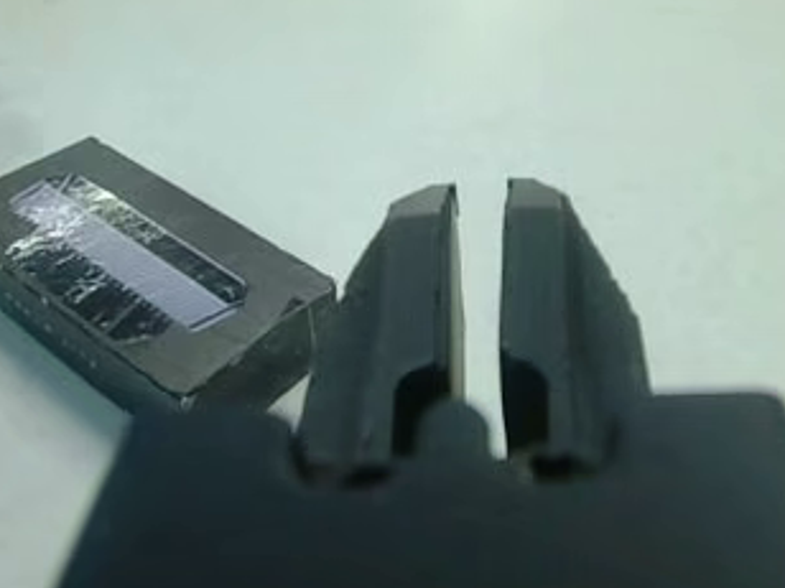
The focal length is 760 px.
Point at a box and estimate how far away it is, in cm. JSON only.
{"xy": [149, 291], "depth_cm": 21.1}
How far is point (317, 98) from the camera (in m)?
0.339
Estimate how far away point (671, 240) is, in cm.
28.5
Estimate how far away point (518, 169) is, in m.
0.311
